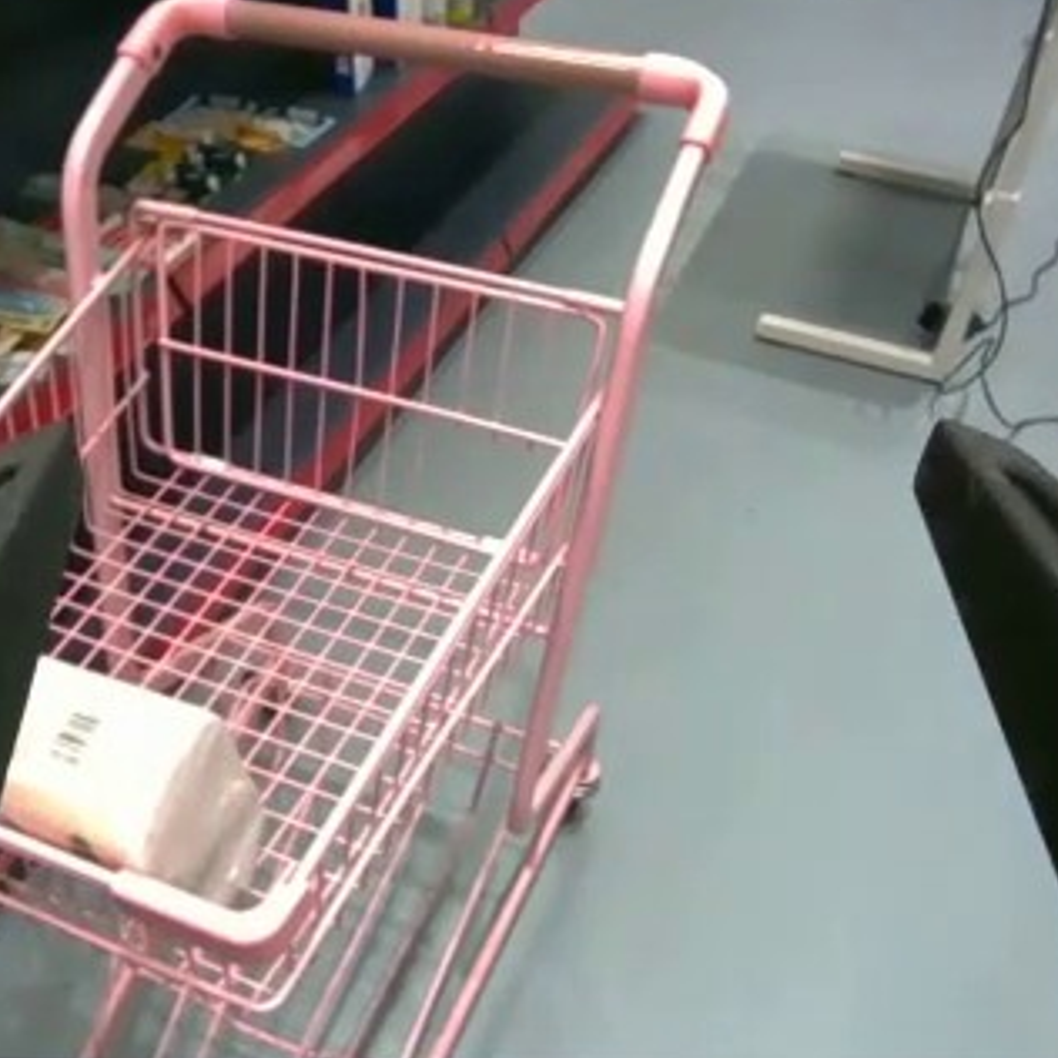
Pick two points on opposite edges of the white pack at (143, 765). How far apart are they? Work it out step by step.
Actual size ≈ 7.6 cm
Opposite edges: (109, 866), (166, 698)
Apparent size = √((166 - 109)² + (866 - 698)²) = 177 px
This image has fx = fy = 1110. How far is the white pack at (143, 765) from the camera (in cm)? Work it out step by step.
Distance from the camera = focal length × actual size / apparent size = 1110 × 7.6 / 177 = 47.7 cm
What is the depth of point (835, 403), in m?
1.737
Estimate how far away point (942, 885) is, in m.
1.200
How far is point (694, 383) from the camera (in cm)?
176.2
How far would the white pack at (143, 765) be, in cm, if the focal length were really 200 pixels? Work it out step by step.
Distance from the camera = focal length × actual size / apparent size = 200 × 7.6 / 177 = 8.6 cm
